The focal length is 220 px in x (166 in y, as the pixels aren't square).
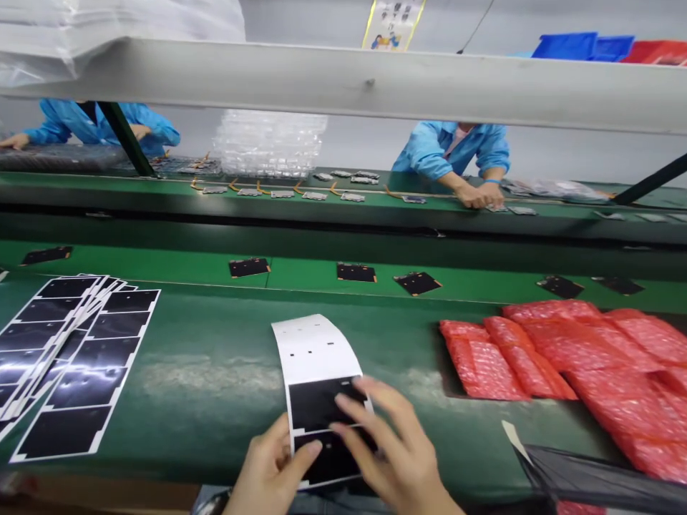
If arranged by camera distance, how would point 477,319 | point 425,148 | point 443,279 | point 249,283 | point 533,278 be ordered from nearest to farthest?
point 249,283 → point 477,319 → point 443,279 → point 533,278 → point 425,148

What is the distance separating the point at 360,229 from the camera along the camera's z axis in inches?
32.46

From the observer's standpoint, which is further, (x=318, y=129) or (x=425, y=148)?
(x=425, y=148)

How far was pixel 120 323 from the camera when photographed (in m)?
0.35

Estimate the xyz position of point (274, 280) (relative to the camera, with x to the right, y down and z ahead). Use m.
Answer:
(-0.161, 0.070, 0.501)

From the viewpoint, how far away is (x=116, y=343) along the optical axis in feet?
1.06

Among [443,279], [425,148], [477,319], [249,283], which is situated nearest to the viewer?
[249,283]

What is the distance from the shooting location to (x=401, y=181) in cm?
132.9

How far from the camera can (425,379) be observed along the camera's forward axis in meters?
0.43

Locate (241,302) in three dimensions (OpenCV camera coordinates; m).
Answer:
(-0.209, 0.125, 0.431)

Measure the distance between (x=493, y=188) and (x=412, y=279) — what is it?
76.0 centimetres

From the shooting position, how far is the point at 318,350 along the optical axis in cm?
31.4

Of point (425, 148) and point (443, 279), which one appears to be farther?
point (425, 148)

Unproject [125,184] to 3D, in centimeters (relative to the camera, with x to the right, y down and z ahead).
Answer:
(-84.8, -38.3, 70.6)

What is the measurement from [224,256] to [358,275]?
1.137 ft

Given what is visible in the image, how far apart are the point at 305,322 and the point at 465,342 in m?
0.28

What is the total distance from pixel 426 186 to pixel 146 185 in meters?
1.32

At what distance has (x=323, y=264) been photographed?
0.58m

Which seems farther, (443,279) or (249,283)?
(443,279)

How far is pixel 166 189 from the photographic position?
73.4cm

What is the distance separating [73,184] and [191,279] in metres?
0.81

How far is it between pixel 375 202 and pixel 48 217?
1195 mm

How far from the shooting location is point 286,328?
1.187 feet
